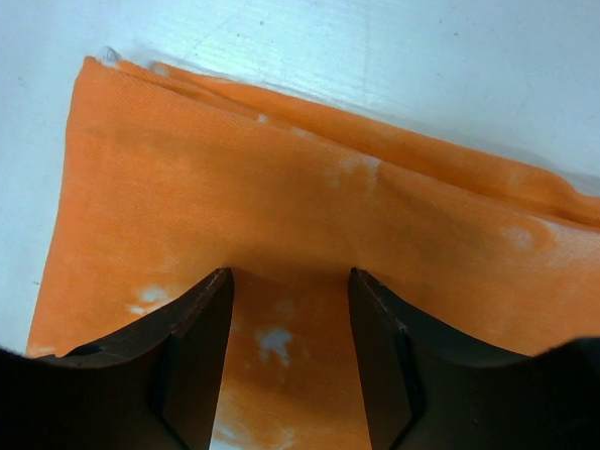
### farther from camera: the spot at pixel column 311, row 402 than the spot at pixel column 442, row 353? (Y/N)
Y.

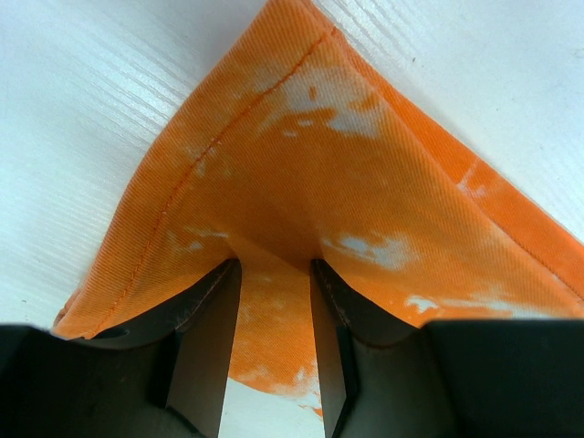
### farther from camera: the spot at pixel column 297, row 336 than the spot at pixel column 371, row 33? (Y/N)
Y.

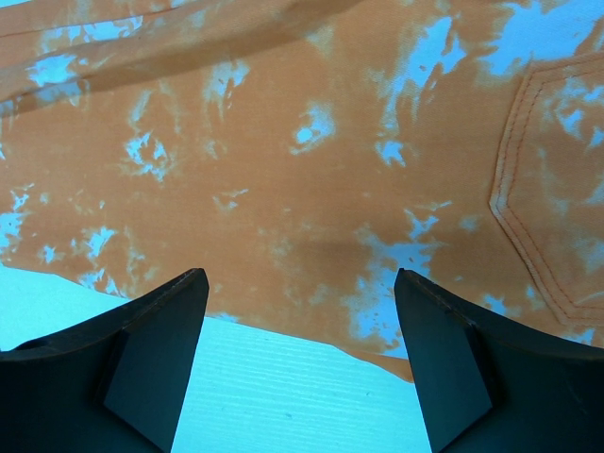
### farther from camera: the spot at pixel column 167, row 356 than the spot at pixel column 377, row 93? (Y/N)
N.

